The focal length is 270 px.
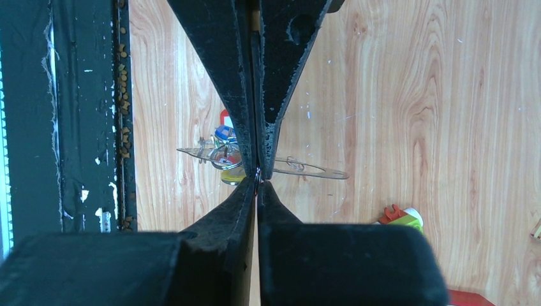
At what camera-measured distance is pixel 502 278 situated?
15.14 inches

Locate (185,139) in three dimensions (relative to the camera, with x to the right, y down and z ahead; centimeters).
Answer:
(-9.9, -1.4, 32.9)

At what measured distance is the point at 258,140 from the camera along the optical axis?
0.372 ft

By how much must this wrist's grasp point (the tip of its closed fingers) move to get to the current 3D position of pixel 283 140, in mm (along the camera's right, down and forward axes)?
(26, -31, 191)

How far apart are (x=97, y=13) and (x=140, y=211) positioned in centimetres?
23.5

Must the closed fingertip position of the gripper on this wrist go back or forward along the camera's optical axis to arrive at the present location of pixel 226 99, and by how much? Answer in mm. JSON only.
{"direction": "back", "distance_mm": 53}

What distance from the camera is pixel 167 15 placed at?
1.036 ft

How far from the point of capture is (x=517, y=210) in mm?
377

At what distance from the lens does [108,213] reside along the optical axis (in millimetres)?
330

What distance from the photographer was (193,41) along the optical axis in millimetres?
80

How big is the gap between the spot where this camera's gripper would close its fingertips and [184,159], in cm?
20.5

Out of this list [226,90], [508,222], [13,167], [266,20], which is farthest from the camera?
[508,222]

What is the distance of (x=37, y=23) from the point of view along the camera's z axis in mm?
300

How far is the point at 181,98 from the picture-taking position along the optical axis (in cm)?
32.5

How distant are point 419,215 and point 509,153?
0.535ft

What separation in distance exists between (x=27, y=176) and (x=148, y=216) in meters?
0.142

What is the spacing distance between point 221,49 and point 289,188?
278 mm

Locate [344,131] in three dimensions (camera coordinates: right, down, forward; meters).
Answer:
(0.097, -0.025, 0.346)

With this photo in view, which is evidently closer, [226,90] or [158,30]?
[226,90]

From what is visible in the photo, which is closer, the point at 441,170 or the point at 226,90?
the point at 226,90

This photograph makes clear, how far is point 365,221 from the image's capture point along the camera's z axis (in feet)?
1.177

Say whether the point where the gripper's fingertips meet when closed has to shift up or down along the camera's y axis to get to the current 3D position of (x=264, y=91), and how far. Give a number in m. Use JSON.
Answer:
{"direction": "up", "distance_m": 0.038}

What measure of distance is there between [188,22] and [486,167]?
43.6 cm

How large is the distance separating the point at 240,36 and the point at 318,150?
0.278 metres

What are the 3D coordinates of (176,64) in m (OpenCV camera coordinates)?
(-0.107, -0.102, 0.321)

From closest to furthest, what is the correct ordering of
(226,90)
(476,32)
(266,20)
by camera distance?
(266,20)
(226,90)
(476,32)

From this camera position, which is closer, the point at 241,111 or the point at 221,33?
the point at 221,33
